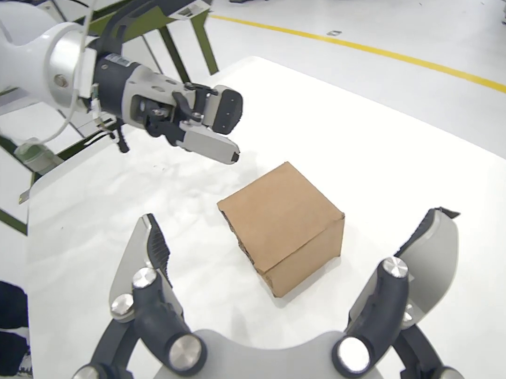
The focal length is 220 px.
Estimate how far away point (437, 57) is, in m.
1.565
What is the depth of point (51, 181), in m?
0.441
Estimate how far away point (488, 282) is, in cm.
19.0
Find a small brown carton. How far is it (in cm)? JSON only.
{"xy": [285, 225], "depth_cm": 17.6}
